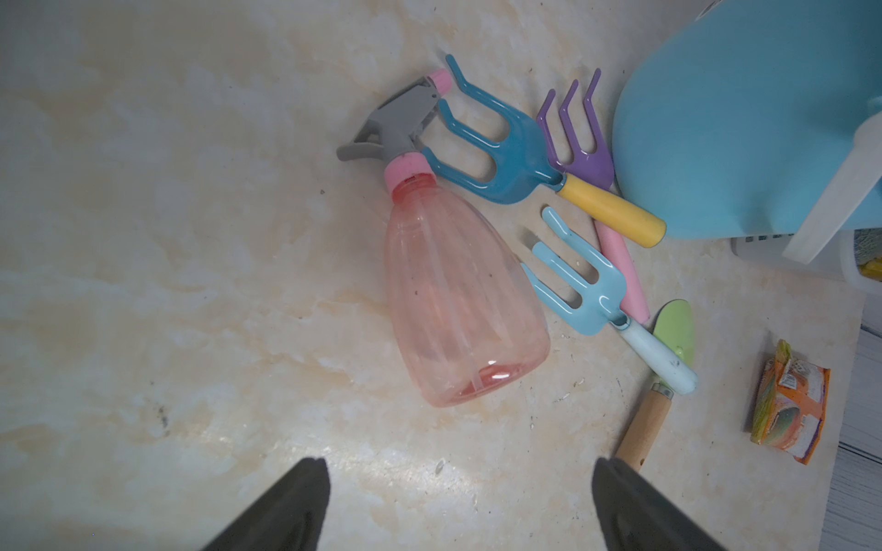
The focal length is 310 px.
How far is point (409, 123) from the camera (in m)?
0.195
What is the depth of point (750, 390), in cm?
40.8
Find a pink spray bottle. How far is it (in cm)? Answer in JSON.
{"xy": [470, 328], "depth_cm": 15.1}
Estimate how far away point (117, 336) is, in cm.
15.6
